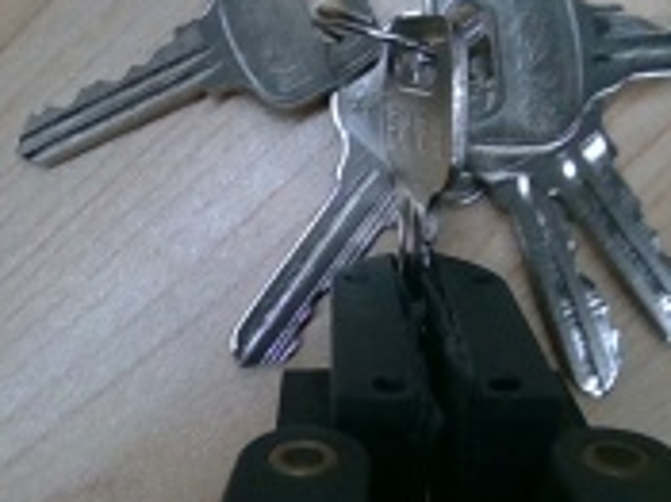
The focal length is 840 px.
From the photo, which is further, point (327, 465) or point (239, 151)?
point (239, 151)

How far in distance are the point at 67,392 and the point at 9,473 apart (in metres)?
0.01

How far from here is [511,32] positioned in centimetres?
11.2

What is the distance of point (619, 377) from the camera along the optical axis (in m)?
0.11

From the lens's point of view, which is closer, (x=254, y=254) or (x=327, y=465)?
(x=327, y=465)

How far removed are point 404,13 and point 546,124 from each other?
24 mm

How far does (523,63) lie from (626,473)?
61 mm

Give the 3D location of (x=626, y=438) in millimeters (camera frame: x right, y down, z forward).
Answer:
(26, 17, 73)

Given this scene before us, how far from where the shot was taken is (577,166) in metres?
0.11

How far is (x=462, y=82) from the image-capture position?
0.347ft

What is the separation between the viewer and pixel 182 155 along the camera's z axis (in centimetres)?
11.5

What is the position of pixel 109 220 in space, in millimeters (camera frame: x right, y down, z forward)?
(-31, -4, 115)

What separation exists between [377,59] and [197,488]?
0.207ft

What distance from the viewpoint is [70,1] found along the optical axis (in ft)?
0.38

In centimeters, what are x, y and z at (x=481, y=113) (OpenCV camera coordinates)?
(1.9, -1.8, 11.2)

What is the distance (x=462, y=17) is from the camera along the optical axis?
11.3cm

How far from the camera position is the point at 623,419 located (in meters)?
0.11

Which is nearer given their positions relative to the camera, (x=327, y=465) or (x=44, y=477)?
(x=327, y=465)

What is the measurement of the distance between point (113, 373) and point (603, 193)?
0.231ft

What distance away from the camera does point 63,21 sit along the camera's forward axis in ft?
0.38

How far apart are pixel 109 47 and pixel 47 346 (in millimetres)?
42
